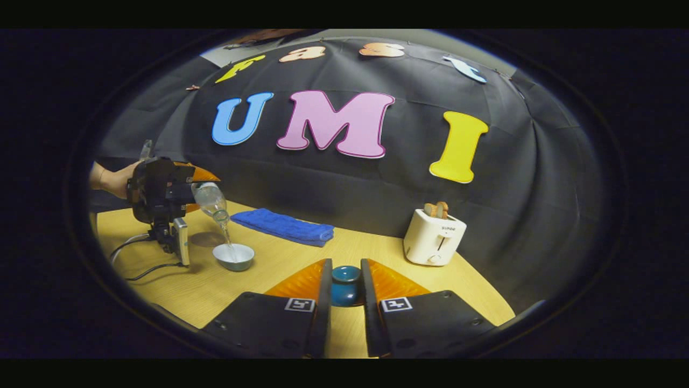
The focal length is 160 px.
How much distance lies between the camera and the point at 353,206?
1.816ft

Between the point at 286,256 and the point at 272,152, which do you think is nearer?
the point at 286,256

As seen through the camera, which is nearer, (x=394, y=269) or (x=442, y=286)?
(x=442, y=286)

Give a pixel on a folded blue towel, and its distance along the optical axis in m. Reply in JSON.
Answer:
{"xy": [284, 226], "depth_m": 0.483}

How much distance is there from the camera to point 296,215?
23.81 inches

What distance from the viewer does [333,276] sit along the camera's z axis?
0.389ft

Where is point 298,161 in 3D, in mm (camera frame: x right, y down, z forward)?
(-159, -177, 524)

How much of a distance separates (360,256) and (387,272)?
11.78 inches

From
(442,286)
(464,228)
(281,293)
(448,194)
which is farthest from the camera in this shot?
(448,194)

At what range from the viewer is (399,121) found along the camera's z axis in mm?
433

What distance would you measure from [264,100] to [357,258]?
2.405 ft

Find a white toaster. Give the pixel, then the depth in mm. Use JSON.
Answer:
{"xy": [435, 237], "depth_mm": 340}

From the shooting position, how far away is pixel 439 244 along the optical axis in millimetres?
340

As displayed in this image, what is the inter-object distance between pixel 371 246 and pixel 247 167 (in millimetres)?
584

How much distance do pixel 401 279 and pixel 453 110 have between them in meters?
0.632

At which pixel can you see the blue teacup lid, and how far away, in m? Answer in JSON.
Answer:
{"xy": [346, 273], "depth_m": 0.124}

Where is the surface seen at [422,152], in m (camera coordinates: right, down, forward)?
(0.251, -0.198, 0.454)

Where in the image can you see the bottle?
(211, 200)

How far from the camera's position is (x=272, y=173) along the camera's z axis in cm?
55.6

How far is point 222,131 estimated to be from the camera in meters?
0.502

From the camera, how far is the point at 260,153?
1.746 feet
